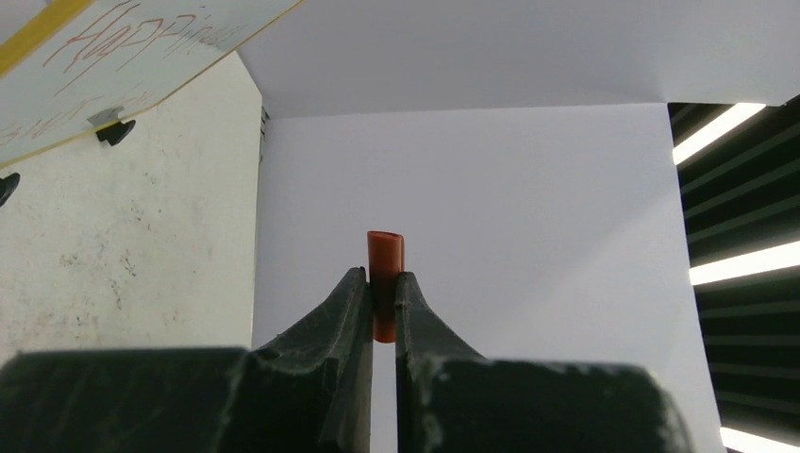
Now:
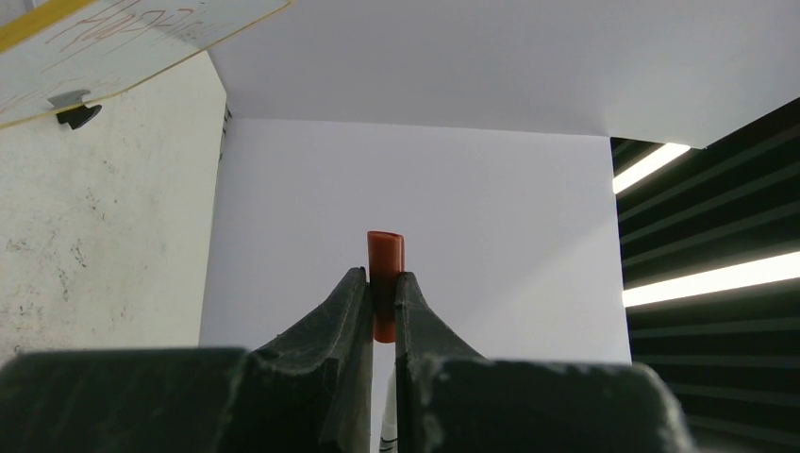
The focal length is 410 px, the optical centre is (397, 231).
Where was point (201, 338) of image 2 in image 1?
[253, 337]
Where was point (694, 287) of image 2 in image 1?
[776, 261]
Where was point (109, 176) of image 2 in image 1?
[151, 187]
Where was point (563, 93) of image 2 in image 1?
[610, 60]
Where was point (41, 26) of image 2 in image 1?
[29, 49]
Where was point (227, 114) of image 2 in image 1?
[265, 116]
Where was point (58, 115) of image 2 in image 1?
[98, 133]
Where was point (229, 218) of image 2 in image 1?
[273, 218]
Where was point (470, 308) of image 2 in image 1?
[519, 295]
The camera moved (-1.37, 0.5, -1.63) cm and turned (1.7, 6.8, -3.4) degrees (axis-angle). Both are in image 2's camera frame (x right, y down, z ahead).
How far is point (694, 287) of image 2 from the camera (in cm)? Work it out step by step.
Match in image 1: (776, 261)
Lens distortion: small
Corrected for the turn = (776, 261) rotated by (-1.7, -6.8, 3.4) degrees = (693, 289)
Shift in y = 289 - 287 = 2 px, too small to triangulate
Depth ≈ 157.4 cm
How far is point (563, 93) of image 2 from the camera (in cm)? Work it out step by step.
Match in image 1: (610, 60)
Lens distortion: small
Corrected for the turn = (610, 60) rotated by (-1.7, -6.8, 3.4) degrees = (558, 93)
Shift in x = 558 - 563 = -5 px, too small to triangulate
Depth ≈ 85.2 cm
